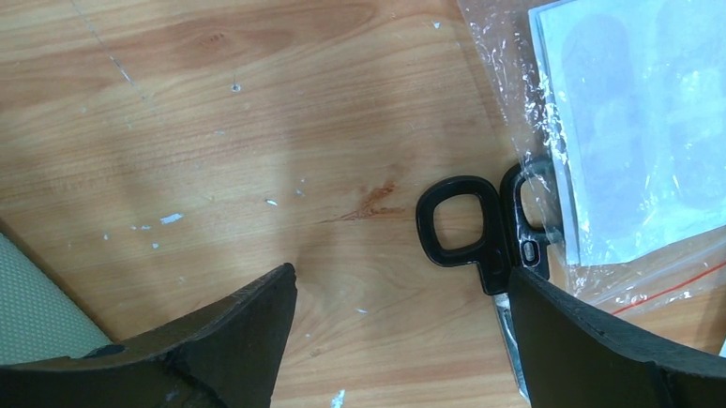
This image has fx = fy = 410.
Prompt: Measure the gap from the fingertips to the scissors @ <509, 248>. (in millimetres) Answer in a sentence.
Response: It measures 41 mm.

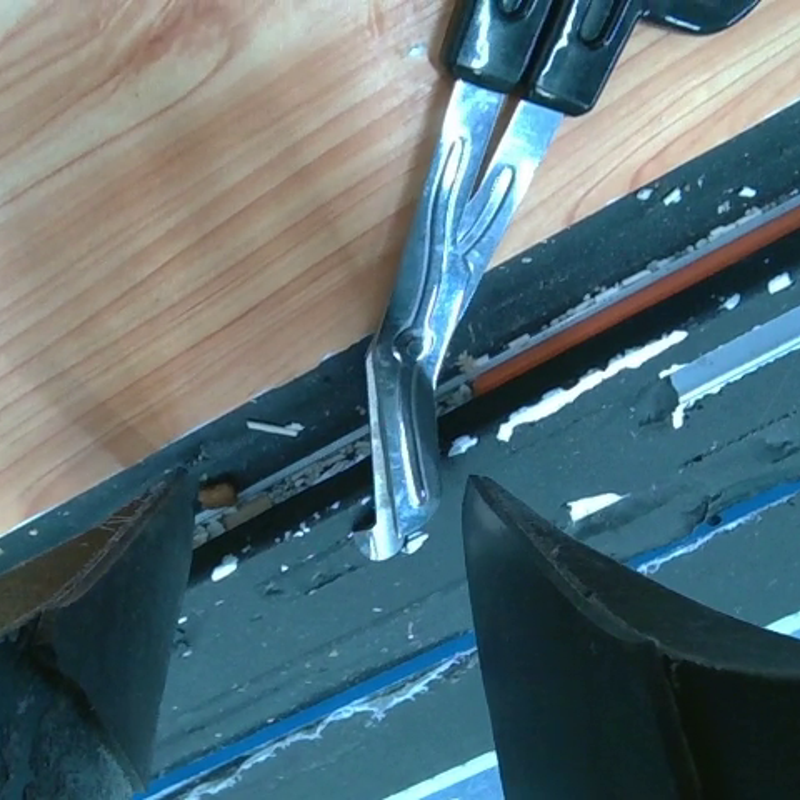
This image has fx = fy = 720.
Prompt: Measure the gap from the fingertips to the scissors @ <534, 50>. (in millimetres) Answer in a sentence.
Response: It measures 88 mm.

